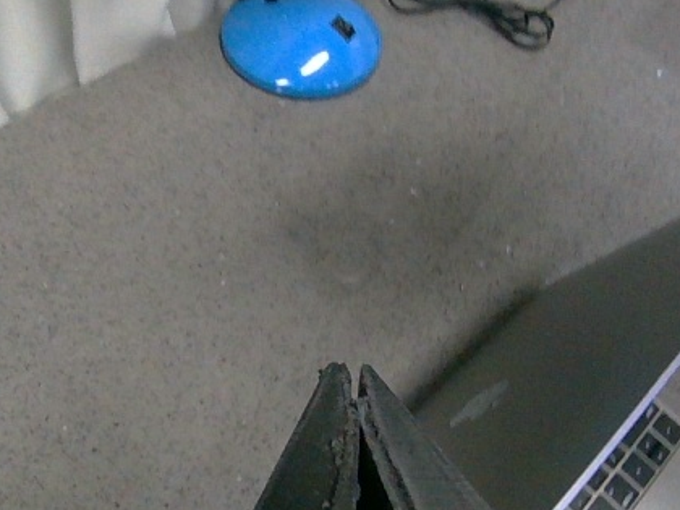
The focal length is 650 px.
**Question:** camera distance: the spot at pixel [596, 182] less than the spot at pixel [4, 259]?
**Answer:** No

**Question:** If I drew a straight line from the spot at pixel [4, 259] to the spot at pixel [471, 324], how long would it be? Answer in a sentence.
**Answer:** I get 12.7 inches.

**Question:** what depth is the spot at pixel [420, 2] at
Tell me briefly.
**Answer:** About 24.9 inches from the camera.

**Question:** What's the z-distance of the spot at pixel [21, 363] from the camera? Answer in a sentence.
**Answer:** The depth is 15.1 inches.

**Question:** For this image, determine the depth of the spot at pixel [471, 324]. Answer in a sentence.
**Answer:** That's 17.7 inches.

